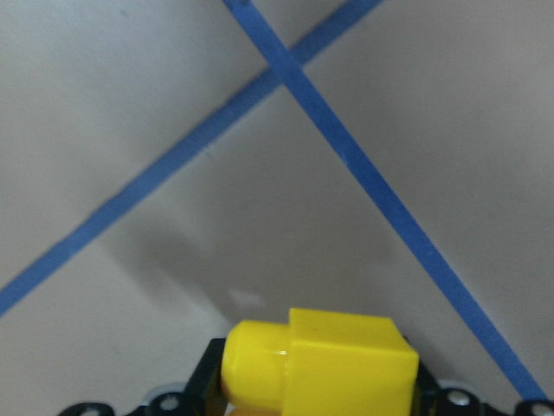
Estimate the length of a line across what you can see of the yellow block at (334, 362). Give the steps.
Physical size ≈ 6.0 cm
Opposite edges: (222, 362), (417, 362)
Size in pixels = 417 − 222 = 195 px
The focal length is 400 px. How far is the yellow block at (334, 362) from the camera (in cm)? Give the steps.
Depth = focal length × physical size / size in pixels = 400 × 6.0 / 195 = 12.3 cm
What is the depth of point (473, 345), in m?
0.189
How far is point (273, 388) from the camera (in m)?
0.123
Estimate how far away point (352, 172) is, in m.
0.183
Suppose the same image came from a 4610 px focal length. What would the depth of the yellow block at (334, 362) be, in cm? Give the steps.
Depth = focal length × physical size / size in pixels = 4610 × 6.0 / 195 = 141.8 cm
